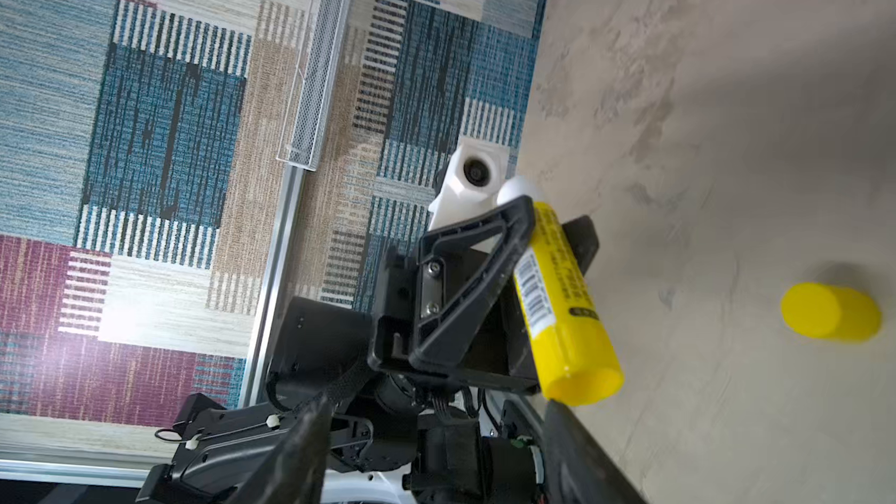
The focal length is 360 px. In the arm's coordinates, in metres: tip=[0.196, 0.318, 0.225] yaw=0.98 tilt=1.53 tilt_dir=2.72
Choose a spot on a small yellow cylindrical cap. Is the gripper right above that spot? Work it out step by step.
Small yellow cylindrical cap: at (832, 312)
Going straight down, the gripper lands: right of the image
Gap right in the image ≈ 0.013 m (measured parallel to the ground, though from here the point appears left of the landing spot)
Gap up in the image ≈ 0.061 m
Image right, in the arm's axes = (cos(yaw), sin(yaw)) = (cos(0.98), sin(0.98)) = (0.557, 0.830)
Image up, in the arm's axes = (-sin(yaw), cos(yaw)) = (-0.830, 0.557)
Move = gap right * image right + gap up * image up = 0.013 * (0.557, 0.830) + 0.061 * (-0.830, 0.557) = (-0.043, 0.045) m
New position = tip + move = (0.196, 0.318) + (-0.043, 0.045) = (0.153, 0.363) m
Length of the move = sqrt((-0.043)^2 + 0.045^2) = 0.062 m
Lined up (within 0.02 m)? 0.062 >= 0.02, so no
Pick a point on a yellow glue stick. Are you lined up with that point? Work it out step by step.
Yellow glue stick: at (572, 349)
Going straight down, the gripper lands: right of the image
Gap right in the image ≈ 0.012 m (measured parallel to the ground, though from here the point appears left of the landing spot)
Gap up in the image ≈ 0.020 m
Image right, in the arm's axes = (cos(yaw), sin(yaw)) = (cos(0.98), sin(0.98)) = (0.557, 0.830)
Image up, in the arm's axes = (-sin(yaw), cos(yaw)) = (-0.830, 0.557)
Move = gap right * image right + gap up * image up = 0.012 * (0.557, 0.830) + 0.020 * (-0.830, 0.557) = (-0.010, 0.021) m
New position = tip + move = (0.196, 0.318) + (-0.010, 0.021) = (0.186, 0.339) m
Length of the move = sqrt((-0.010)^2 + 0.021^2) = 0.023 m
Lined up (within 0.02 m)? 0.023 >= 0.02, so no
